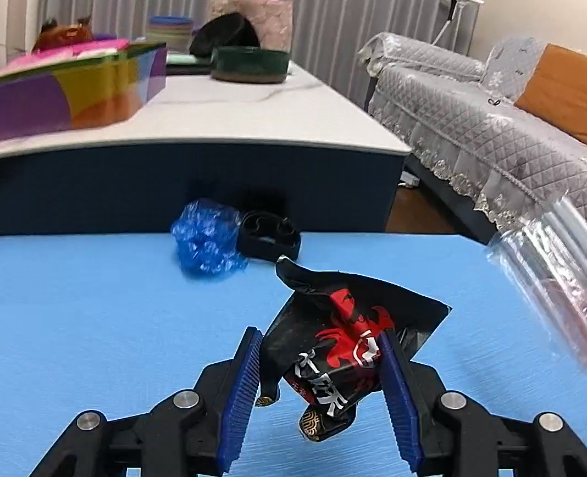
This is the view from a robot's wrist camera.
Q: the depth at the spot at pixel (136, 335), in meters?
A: 0.223 meters
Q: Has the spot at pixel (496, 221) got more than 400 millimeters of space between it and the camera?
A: yes
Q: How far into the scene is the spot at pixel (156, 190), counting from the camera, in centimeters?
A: 30.1 centimeters
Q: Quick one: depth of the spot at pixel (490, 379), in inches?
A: 8.6 inches
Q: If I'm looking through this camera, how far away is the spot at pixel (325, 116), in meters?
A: 0.389 meters
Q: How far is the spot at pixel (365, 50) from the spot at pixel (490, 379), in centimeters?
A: 177.4 centimeters
